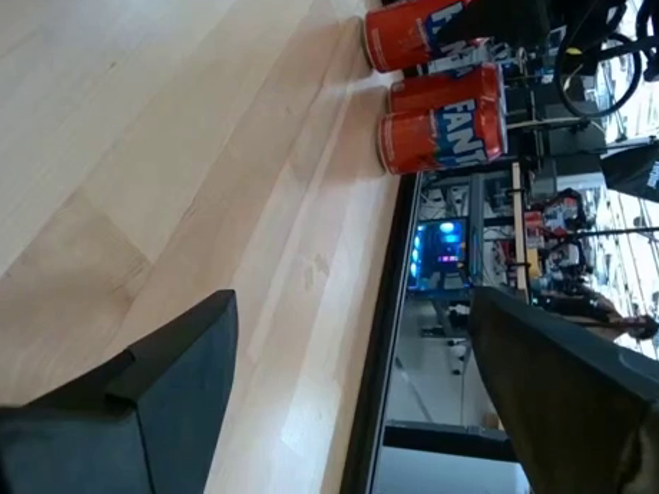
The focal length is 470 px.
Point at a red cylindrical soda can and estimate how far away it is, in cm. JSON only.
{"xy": [441, 138], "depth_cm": 47.2}
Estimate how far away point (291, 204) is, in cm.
33.3
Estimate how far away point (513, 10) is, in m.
0.37
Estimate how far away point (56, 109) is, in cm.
17.5
